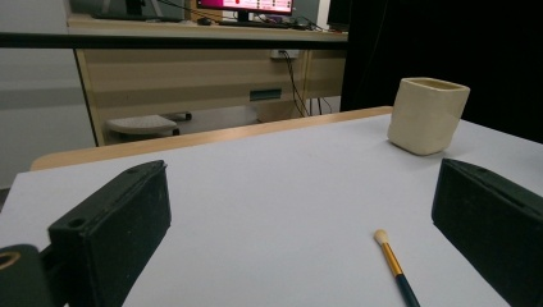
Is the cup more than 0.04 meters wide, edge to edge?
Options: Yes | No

Yes

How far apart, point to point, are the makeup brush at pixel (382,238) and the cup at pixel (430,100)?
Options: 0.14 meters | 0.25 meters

0.25 meters

